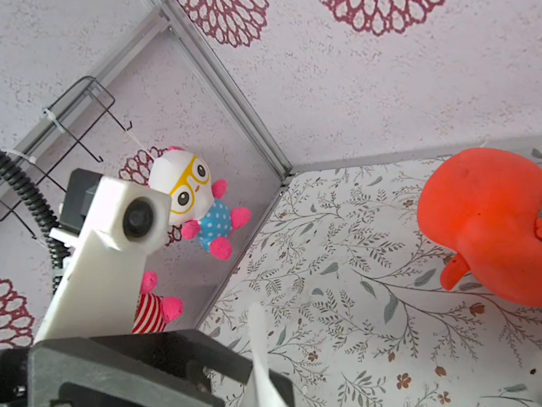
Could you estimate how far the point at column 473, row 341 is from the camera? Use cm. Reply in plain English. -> Looking through the camera, the point at column 473, row 341 is about 40.1 cm away.
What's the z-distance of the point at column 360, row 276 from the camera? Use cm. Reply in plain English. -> The point at column 360, row 276 sits 55.4 cm from the camera.
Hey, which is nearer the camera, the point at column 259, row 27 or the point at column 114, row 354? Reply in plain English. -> Comparing how far the point at column 259, row 27 and the point at column 114, row 354 are from the camera, the nearer is the point at column 114, row 354.
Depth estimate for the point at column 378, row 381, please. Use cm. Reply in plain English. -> The point at column 378, row 381 has a depth from the camera of 43.3 cm.
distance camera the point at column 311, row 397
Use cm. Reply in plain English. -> The image puts the point at column 311, row 397 at a depth of 47.0 cm.
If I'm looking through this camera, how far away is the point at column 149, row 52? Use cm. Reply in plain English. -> The camera depth at the point at column 149, row 52 is 75.2 cm.
